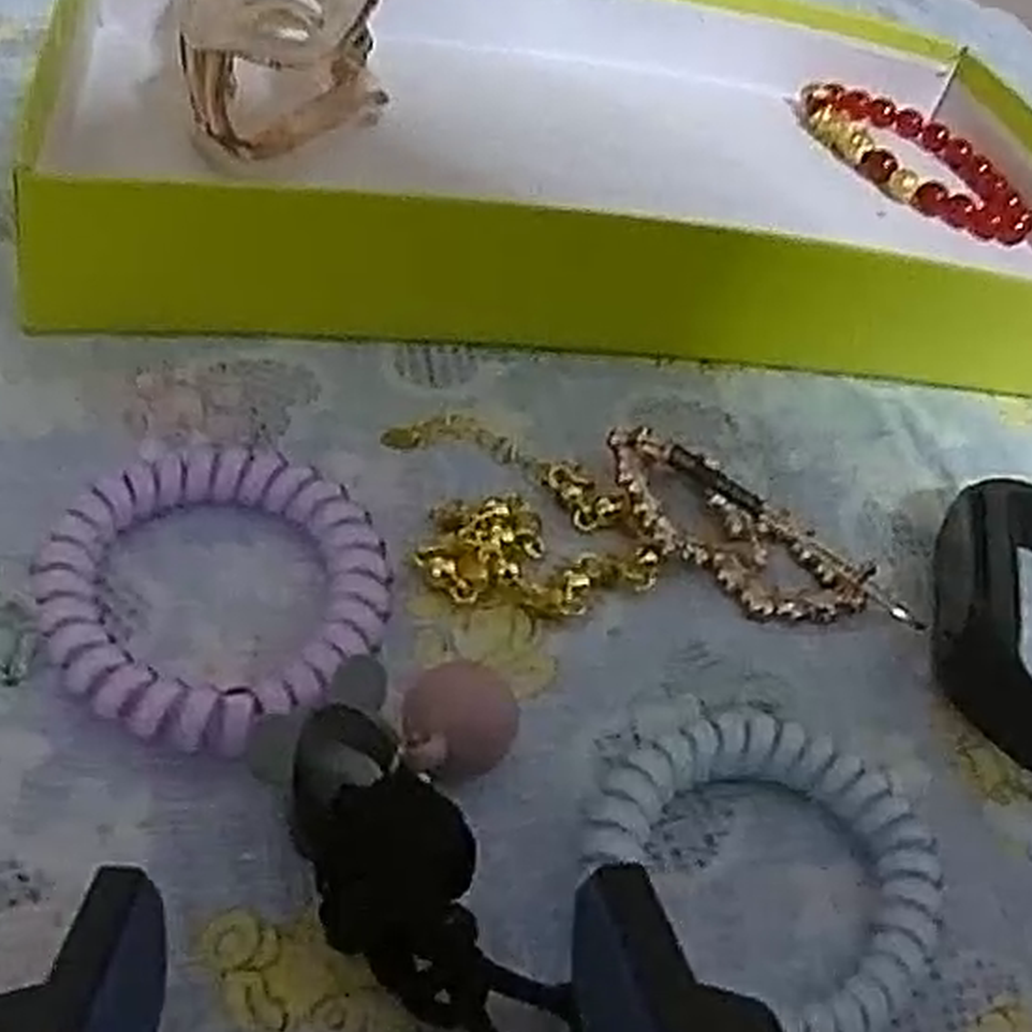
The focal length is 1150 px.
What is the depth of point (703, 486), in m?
0.19
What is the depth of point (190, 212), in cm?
18.4
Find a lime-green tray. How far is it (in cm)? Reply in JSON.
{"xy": [208, 251], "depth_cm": 19.0}
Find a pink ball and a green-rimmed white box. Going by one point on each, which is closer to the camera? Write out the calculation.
Pink ball: at (457, 716), depth ≈ 14.8 cm
Green-rimmed white box: at (583, 167), depth ≈ 26.5 cm
Compare the depths: 14.8 < 26.5
Closer to the camera: pink ball
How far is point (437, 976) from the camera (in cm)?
12.6
